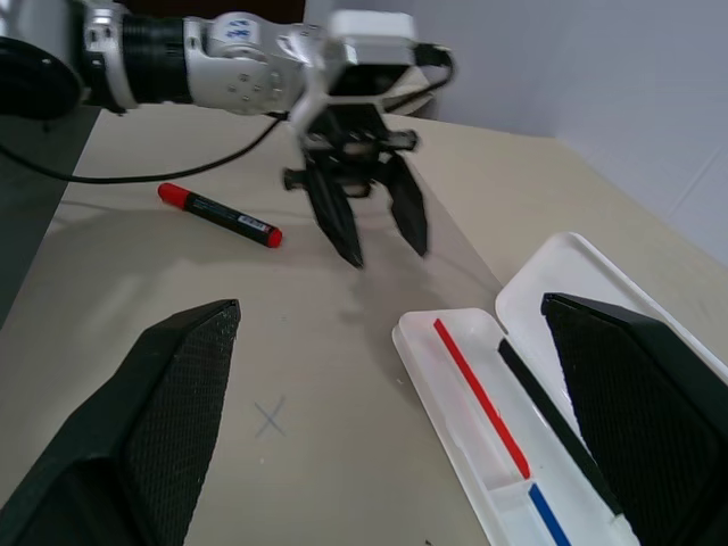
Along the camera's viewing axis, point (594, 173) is 77 cm out.
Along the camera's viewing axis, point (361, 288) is 39 cm out.
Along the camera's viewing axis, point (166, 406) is 7 cm out.
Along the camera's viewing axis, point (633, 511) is 7 cm out.
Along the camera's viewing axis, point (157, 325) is 8 cm out.
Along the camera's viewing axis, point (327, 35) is 25 cm out.
